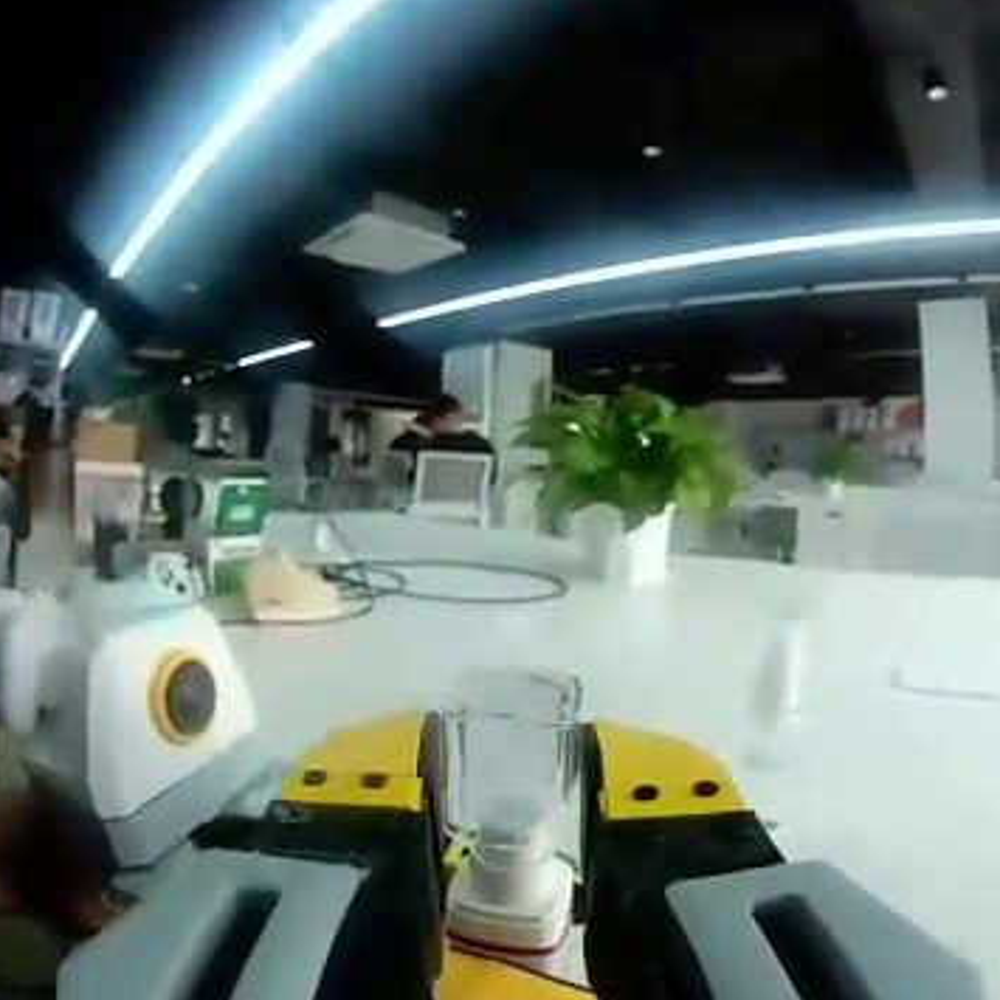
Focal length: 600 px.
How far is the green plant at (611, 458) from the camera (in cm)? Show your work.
True size ≈ 28.7 cm
Edge pixels: (546, 464), (729, 449)
Apparent size = sqrt((729 - 546)^2 + (464 - 449)^2) = 184 px
Distance from the camera = focal length * true size / apparent size = 600 * 28.7 / 184 = 93.6 cm
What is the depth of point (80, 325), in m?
4.281
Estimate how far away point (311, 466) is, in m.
5.110
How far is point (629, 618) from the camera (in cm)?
72.6
